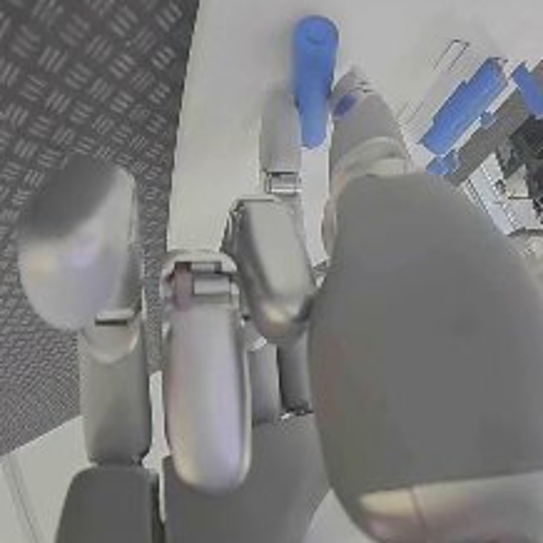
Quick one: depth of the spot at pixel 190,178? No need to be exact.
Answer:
That's 136 mm.
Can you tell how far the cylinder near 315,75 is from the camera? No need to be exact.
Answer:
I'd say 99 mm.
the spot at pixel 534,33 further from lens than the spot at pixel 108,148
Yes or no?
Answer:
Yes
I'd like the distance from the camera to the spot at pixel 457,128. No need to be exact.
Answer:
About 176 mm.
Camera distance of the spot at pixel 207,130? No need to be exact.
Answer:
I'd say 118 mm.
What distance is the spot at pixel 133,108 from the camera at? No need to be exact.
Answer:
The spot at pixel 133,108 sits about 99 mm away.
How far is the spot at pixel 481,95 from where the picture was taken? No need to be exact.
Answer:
That's 154 mm.
